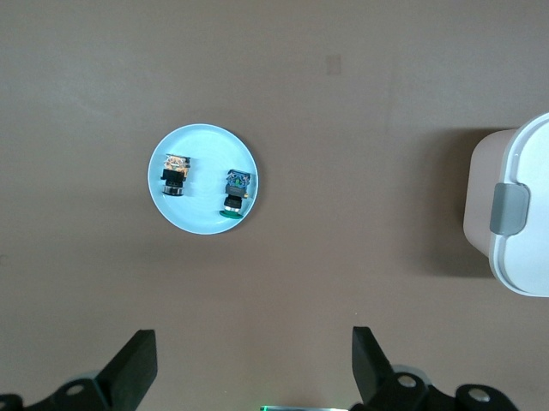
11 centimeters of clearance, enough for the light blue plate?
A: No
B: Yes
A
Looking at this photo, what's the depth of the light blue plate?
A: 79.5 centimeters
B: 55.3 centimeters
B
